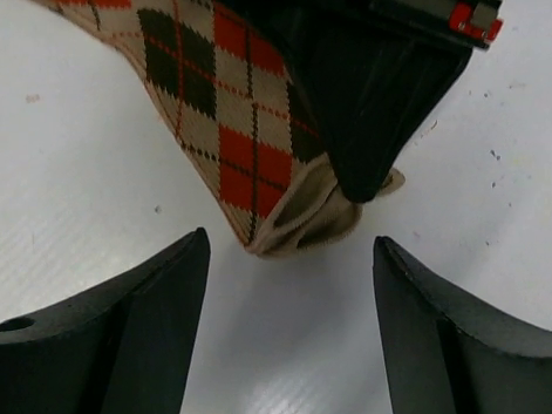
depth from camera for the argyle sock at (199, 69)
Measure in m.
0.214
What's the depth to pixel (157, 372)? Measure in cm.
10.6
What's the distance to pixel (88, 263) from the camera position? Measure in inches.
8.0
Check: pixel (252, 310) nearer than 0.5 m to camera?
Yes.
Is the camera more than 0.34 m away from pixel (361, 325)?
No.
